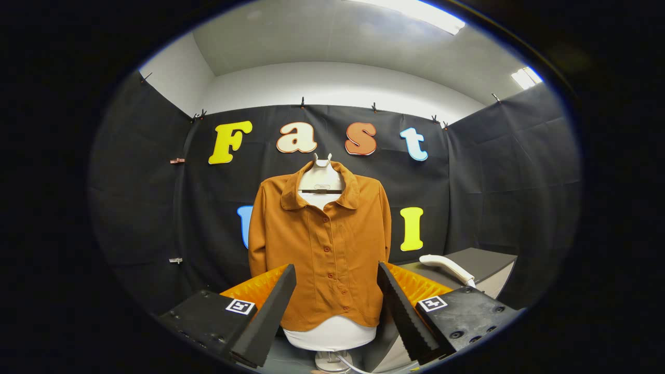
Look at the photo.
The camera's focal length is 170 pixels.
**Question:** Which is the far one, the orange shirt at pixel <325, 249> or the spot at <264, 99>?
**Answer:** the spot at <264, 99>

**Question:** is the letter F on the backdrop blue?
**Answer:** no, the F is yellow

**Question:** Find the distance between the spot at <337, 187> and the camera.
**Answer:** ~52 centimeters

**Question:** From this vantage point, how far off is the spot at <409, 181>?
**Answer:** ~103 centimeters

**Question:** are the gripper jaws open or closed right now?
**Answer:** The jaws are open, with a wide gap between them.

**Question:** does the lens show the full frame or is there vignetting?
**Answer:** heavy black vignetting, fisheye view

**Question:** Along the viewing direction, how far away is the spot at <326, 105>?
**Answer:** ~101 centimeters

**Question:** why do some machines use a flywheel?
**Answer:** It stores rotational energy and smooths out changes in speed.

